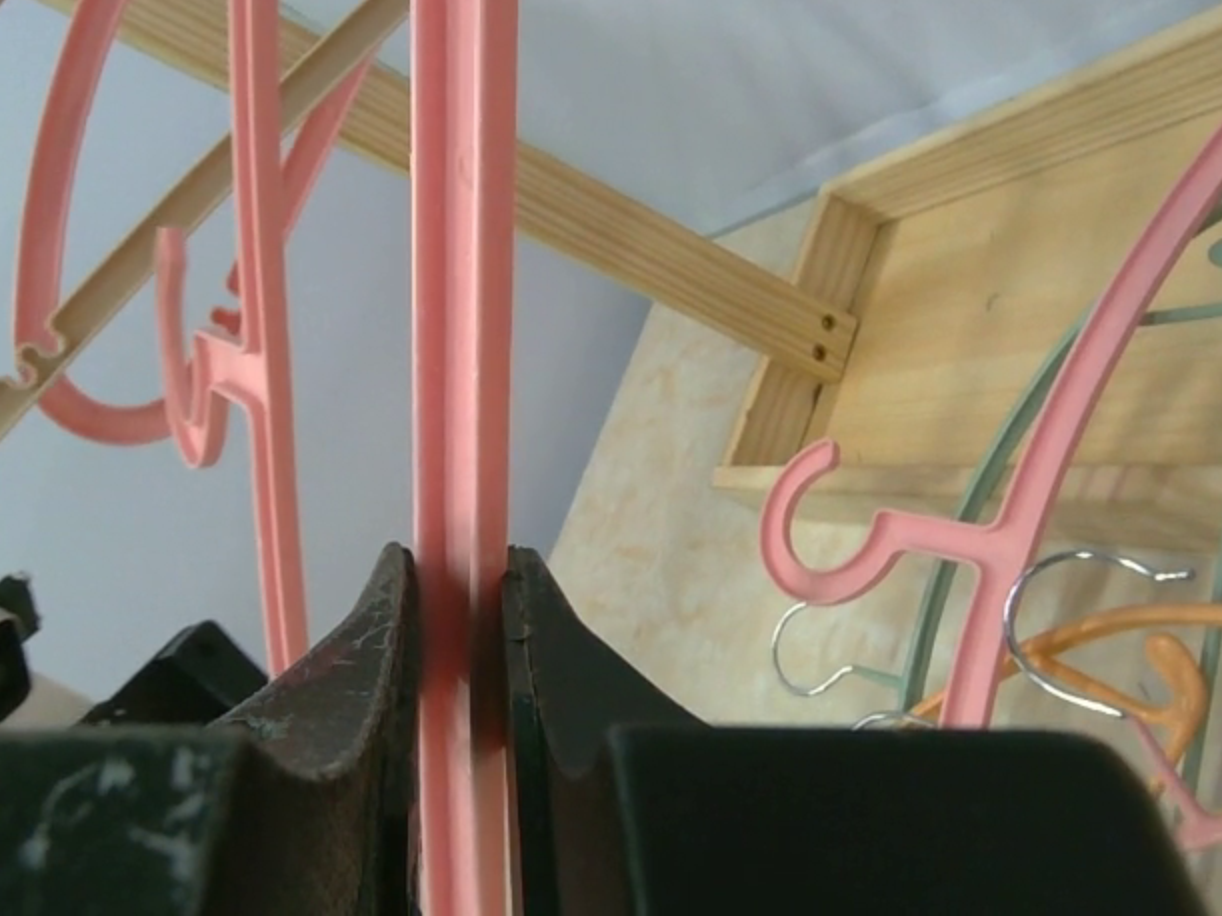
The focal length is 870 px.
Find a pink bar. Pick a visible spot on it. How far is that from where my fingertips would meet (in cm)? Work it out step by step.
Where the fingertips would meet: pixel (479, 561), depth ≈ 14.9 cm
Pink bar: pixel (463, 21), depth ≈ 10.1 cm
Forward = object depth - fingertip depth = 10.1 - 14.9 = -4.8 cm
Right of the fingertips ≈ -0.1 cm
Down from the fingertips ≈ -7.0 cm
Straight-line distance = sqrt(forward^2 + right^2 + down^2) = sqrt((-4.8)^2 + (-0.1)^2 + (-7.0)^2) = 8.5 cm
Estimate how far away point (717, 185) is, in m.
0.839
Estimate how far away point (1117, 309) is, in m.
0.315
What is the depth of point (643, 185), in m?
0.900
